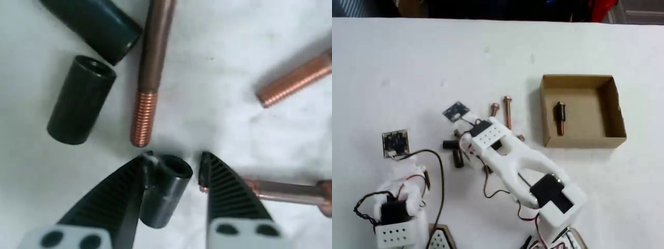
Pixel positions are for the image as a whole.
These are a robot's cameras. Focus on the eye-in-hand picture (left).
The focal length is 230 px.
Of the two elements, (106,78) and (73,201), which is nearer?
(106,78)

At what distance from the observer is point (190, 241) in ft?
0.542

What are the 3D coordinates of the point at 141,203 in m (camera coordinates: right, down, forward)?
(-0.015, 0.039, 0.116)

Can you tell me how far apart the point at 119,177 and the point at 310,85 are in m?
0.100

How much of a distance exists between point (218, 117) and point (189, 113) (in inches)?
0.58

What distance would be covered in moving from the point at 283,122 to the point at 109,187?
9.0 cm

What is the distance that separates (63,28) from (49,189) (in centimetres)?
9.5

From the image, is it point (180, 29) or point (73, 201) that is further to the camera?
point (73, 201)

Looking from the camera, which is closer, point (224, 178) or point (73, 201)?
point (224, 178)

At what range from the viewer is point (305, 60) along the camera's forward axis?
0.106 meters

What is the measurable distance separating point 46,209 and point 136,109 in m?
0.096

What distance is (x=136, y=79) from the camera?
0.114m

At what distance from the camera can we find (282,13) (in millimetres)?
100

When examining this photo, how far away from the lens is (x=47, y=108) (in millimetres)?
121

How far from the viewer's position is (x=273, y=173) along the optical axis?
0.131 metres

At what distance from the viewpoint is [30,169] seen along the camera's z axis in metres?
0.137

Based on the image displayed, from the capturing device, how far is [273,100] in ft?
0.358

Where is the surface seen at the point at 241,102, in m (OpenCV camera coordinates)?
(0.035, -0.011, 0.115)

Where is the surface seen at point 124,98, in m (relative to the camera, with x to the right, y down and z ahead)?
(-0.023, -0.013, 0.117)

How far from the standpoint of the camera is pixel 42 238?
7.2cm

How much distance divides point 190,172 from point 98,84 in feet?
0.205
